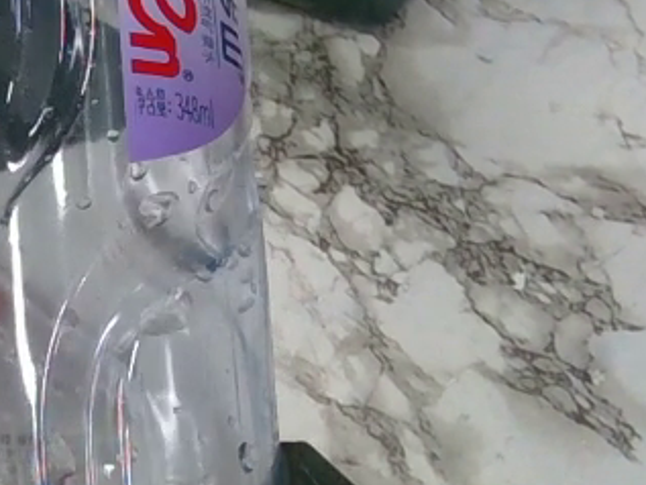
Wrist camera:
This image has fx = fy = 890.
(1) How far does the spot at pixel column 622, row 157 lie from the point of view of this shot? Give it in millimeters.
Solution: 443 mm
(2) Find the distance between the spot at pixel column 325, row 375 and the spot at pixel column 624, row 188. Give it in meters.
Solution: 0.16 m
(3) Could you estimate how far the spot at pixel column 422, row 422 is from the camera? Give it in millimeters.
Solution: 397 mm
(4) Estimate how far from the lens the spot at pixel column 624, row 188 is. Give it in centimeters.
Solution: 43 cm
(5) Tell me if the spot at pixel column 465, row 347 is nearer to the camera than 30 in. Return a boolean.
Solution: true
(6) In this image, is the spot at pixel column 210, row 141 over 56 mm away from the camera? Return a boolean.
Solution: true
